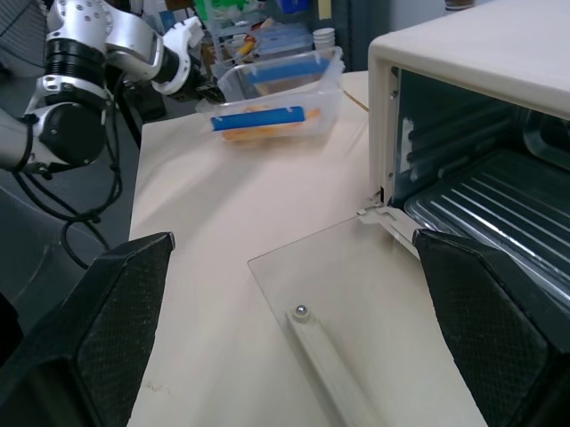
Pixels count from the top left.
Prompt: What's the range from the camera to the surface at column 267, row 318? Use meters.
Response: It's roughly 0.308 meters from the lens.

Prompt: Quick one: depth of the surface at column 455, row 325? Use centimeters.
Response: Roughly 8.2 centimeters.

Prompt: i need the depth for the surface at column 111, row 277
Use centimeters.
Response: Around 6.9 centimeters.

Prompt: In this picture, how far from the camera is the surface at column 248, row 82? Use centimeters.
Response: The depth is 60.7 centimeters.

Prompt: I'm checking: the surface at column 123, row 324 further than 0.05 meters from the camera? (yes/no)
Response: Yes.

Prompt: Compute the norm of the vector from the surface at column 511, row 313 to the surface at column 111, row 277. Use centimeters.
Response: Close to 7.6 centimeters.

